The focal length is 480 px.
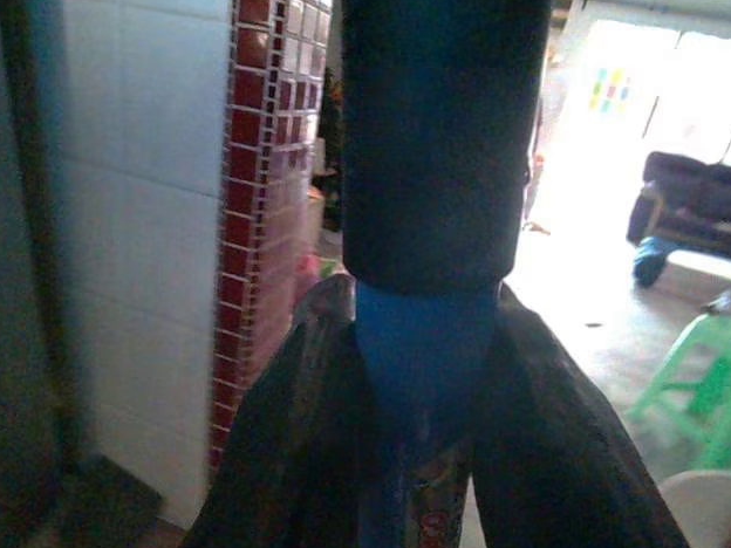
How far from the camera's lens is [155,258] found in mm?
750

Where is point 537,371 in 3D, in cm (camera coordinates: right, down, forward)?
(2.3, 1.3, 6.4)

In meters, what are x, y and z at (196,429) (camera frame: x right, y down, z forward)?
(-0.301, 0.275, 0.857)

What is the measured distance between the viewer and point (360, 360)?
7.0cm

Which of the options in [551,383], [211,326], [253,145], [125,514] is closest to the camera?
[551,383]

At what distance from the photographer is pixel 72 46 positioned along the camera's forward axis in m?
0.657

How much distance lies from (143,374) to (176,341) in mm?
114

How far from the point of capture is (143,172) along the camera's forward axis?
2.290ft

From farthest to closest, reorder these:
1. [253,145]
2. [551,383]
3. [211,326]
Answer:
[211,326] → [253,145] → [551,383]

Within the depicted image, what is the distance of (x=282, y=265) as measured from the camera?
30.83 inches

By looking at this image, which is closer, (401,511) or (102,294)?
(401,511)

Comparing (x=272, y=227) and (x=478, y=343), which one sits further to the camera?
(x=272, y=227)

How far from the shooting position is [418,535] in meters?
0.084

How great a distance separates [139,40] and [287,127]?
0.216m

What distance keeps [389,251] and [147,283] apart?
31.44 inches

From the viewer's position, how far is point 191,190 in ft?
2.237

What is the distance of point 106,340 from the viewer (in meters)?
0.850

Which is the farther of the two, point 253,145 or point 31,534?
point 31,534

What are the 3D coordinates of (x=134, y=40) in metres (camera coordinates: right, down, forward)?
(-0.304, -0.307, 0.625)

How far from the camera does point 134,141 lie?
0.683m
